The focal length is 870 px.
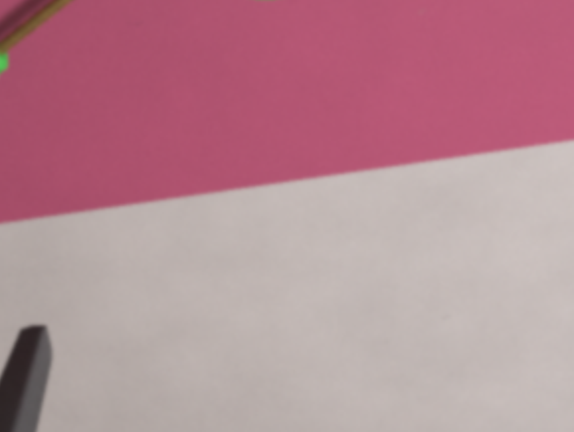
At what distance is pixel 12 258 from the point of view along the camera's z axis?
1.503 ft

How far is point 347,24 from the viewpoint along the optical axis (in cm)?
37.8

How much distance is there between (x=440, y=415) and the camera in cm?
54.4

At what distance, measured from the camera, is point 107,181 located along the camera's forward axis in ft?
1.40

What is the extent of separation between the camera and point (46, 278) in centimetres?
46.7

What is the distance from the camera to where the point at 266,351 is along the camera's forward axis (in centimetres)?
50.6

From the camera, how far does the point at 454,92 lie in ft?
1.31
